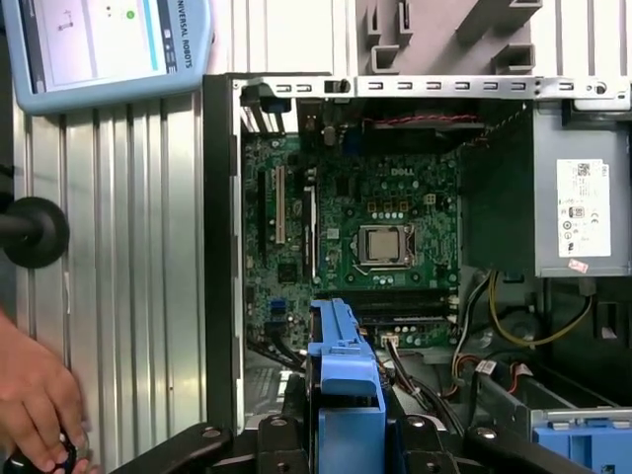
> Depth reading at the surface at (517, 296)? Roughly is fine. Answer in a sentence.
Along the camera's viewing axis, the surface at (517, 296) is 46 cm out.
> From this vantage point, how far off is the surface at (97, 397)? Roughly is fine. Tell me briefly.
The camera depth at the surface at (97, 397) is 46 cm.
> Between the surface at (466, 433) and the surface at (487, 249), which is at greater depth? Answer in a sentence.
Comparing the surface at (487, 249) and the surface at (466, 433), the more distant object is the surface at (487, 249).
> How far does the camera sit from the surface at (15, 375)? Roughly is fine. Answer in a sentence.
The camera sees the surface at (15, 375) at a depth of 41 cm.
> Is it the surface at (601, 352) or the surface at (490, 79) that's farther from the camera? Answer in a sentence.
Checking the surface at (601, 352) against the surface at (490, 79), the farther from the camera turns out to be the surface at (601, 352).
